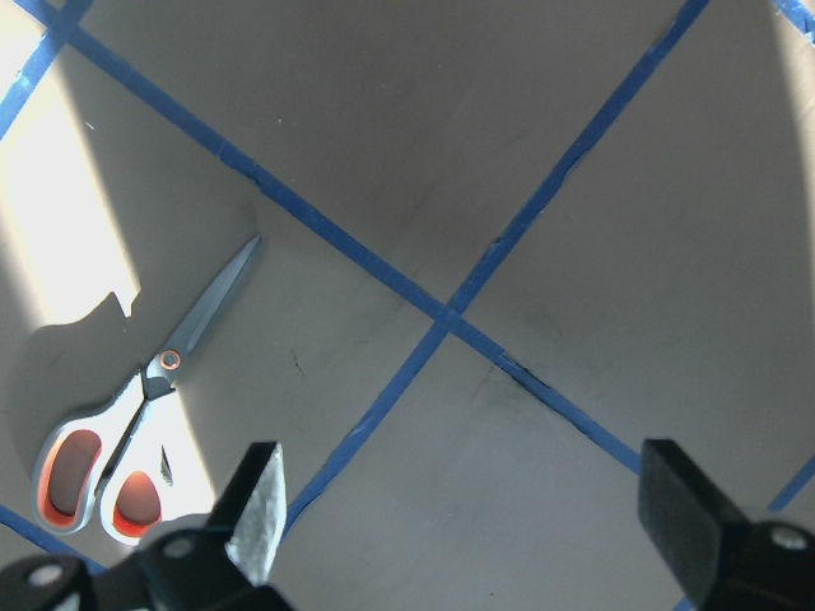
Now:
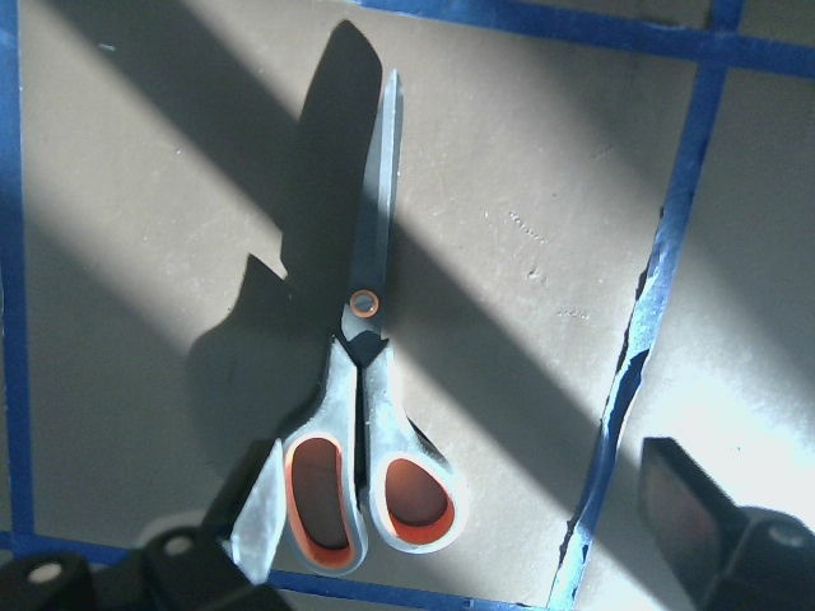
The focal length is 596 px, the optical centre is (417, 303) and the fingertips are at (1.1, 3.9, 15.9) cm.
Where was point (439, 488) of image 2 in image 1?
[158, 504]
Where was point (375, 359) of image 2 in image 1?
[159, 398]
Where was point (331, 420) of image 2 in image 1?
[107, 424]
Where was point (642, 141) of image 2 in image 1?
[386, 348]
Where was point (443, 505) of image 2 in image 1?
[155, 516]
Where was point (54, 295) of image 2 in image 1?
out of view
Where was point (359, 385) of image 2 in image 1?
[140, 410]
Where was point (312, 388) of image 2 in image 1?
[107, 396]
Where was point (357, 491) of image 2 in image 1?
[100, 480]
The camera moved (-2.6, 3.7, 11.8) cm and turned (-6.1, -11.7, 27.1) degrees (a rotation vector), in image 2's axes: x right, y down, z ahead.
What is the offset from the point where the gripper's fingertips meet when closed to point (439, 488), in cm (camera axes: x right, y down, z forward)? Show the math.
Same point in image 1: (158, 504)
Lens distortion: small
Without the rotation = (158, 504) rotated by (6.1, 11.7, -27.1) degrees = (388, 490)
Parallax in x = 388 - 439 = -51 px
Pixels from centre = 388 - 417 = -29 px
Depth = (focal length * move right - pixels from centre * move ahead) / parallax = (596 * (-2.6) - (-29) * 11.8) / (-51) = (-1549.6 - (-342.2)) / (-51) = -1207.4 / (-51) = 23.7 cm
Right of the camera = (x - centre x) * depth / focal length = (439 - 417) * 23.7 / 596 = 0.9 cm
Down from the camera = (y - centre y) * depth / focal length = (488 - 303) * 23.7 / 596 = 7.4 cm
From the fingertips = (right, down, depth) - fingertips = (0.9, 7.4, 23.7) - (1.1, 3.9, 15.9) = (-0.2, 3.5, 7.8) cm
Between the fingers? no
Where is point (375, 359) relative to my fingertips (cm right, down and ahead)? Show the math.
Same point in image 1: (159, 398)
Lens distortion: small
Without the rotation = (159, 398) rotated by (6.1, 11.7, -27.1) degrees = (344, 404)
Parallax in y = 404 - 359 = 45 px
Pixels from centre = 404 - 303 = 101 px
Depth = (focal length * move down - pixels from centre * move ahead) / parallax = (596 * 3.7 - 101 * 11.8) / 45 = (2205.2 - 1191.8) / 45 = 1013.4 / 45 = 22.5 cm
Right of the camera = (x - centre x) * depth / focal length = (375 - 417) * 22.5 / 596 = -1.6 cm
Down from the camera = (y - centre y) * depth / focal length = (359 - 303) * 22.5 / 596 = 2.1 cm
From the fingertips = (right, down, depth) - fingertips = (-1.6, 2.1, 22.5) - (1.1, 3.9, 15.9) = (-2.7, -1.8, 6.6) cm
Between the fingers? no
